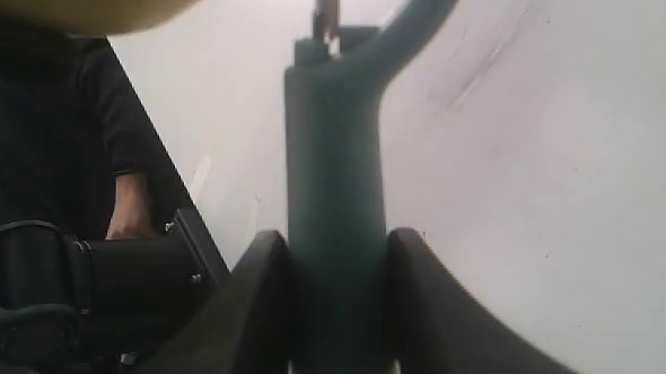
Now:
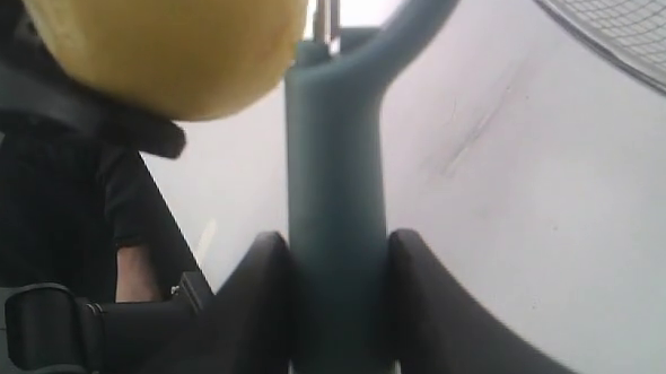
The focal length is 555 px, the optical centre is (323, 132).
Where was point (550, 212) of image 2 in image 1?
[570, 151]
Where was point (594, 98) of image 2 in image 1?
[629, 19]
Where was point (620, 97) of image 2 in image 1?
[661, 17]
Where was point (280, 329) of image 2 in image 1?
on the gripper
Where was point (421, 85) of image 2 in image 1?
hidden
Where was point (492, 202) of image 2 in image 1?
[504, 140]
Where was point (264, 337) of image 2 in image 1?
on the gripper
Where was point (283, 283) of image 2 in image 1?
on the gripper
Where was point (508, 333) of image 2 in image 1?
on the gripper
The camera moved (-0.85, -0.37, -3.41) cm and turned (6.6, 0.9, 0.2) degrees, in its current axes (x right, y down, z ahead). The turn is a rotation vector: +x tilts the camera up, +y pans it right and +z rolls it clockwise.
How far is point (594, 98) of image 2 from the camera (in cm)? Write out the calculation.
Same point in image 1: (629, 19)
Lens distortion: small
Corrected for the turn = (629, 19) rotated by (-6.6, -0.9, -0.2) degrees = (613, 84)
Parallax in x = 613 - 594 = 19 px
Pixels from centre = 613 - 323 = 290 px
Depth = (focal length * move right - pixels from centre * move ahead) / parallax = (555 * (-0.85) - 290 * (-3.41)) / 19 = (-471.75 - (-988.9)) / 19 = 517.15 / 19 = 27.2 cm
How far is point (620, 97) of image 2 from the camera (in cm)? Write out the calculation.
Same point in image 1: (661, 17)
Lens distortion: small
Corrected for the turn = (661, 17) rotated by (-6.6, -0.9, -0.2) degrees = (643, 82)
Parallax in x = 643 - 620 = 23 px
Pixels from centre = 643 - 323 = 320 px
Depth = (focal length * move right - pixels from centre * move ahead) / parallax = (555 * (-0.85) - 320 * (-3.41)) / 23 = (-471.75 - (-1091.2)) / 23 = 619.45 / 23 = 26.9 cm
